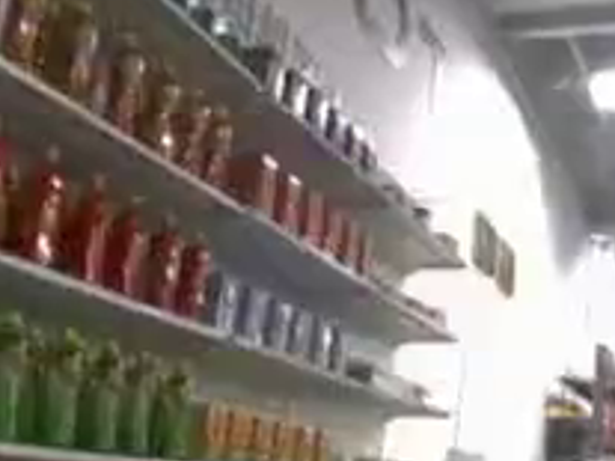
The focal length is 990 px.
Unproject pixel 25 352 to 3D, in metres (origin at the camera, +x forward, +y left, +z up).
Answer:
(1.810, 0.519, -0.224)

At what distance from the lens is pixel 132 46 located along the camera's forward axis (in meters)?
2.089

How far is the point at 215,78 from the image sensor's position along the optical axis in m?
2.348

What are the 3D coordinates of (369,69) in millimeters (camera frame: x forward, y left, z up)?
(3898, -246, 630)

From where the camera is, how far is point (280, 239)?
8.397ft

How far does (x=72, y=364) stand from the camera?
75.63 inches

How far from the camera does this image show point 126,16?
208.4 centimetres

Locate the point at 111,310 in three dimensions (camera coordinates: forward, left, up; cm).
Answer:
(196.0, 39.0, -16.0)

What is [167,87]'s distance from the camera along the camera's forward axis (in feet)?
7.000

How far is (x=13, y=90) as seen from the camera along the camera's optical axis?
1.698 meters

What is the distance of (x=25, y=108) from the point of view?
1.761 meters

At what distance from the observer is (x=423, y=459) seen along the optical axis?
14.257 ft
